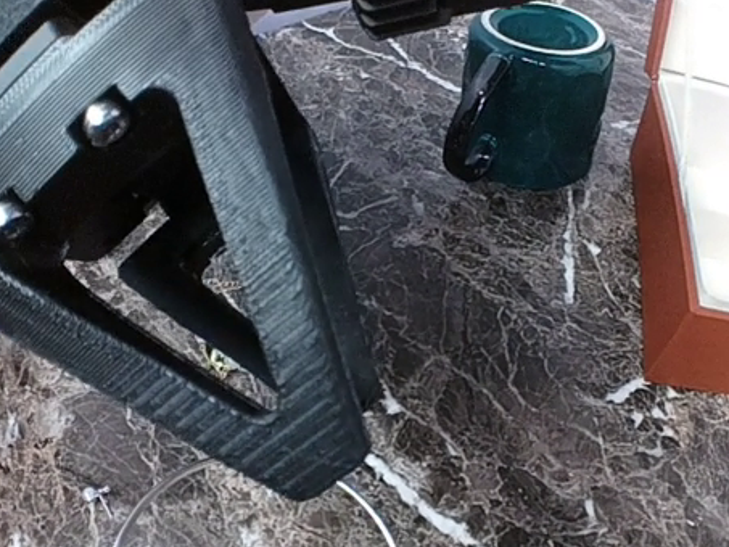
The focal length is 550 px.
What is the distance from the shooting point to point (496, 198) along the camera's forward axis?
1.006 ft

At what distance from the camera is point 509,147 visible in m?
0.293

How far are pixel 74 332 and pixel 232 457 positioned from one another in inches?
1.24

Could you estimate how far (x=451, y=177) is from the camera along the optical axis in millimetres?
320

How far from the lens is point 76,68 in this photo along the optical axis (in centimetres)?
6.7

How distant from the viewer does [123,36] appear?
6.7cm

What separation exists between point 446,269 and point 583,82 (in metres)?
0.121

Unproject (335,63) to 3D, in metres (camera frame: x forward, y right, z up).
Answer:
(0.418, -0.025, 0.167)

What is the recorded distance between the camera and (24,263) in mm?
78

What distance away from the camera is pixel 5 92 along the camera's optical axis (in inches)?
2.66

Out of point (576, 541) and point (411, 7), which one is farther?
point (576, 541)

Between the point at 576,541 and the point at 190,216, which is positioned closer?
the point at 190,216

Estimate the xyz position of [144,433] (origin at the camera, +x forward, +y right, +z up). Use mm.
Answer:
(231, -101, -71)

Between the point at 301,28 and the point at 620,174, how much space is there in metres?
0.308

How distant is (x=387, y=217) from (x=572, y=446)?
0.513ft

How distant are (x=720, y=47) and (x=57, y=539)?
441 mm

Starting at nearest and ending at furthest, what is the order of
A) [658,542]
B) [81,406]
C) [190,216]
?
1. [190,216]
2. [658,542]
3. [81,406]

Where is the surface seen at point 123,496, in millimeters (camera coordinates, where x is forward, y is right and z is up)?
(212, -107, -95)

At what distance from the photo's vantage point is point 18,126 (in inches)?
2.69

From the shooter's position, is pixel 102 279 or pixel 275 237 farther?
pixel 102 279

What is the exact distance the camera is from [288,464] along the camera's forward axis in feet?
0.272

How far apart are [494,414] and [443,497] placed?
43 mm

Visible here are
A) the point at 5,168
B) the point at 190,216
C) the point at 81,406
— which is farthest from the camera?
the point at 81,406
